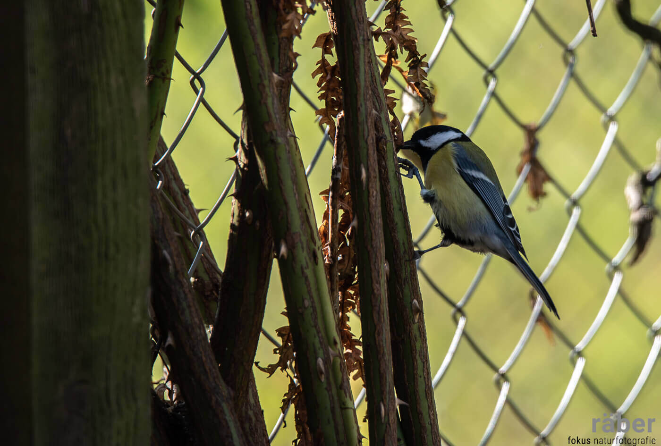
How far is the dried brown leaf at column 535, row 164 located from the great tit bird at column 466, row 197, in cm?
4.7 cm

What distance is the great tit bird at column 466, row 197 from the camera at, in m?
0.541 m

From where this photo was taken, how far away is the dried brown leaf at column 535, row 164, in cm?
55.5 cm

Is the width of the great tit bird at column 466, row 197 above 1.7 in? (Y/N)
Y

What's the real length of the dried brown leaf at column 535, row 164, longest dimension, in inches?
1.7 in

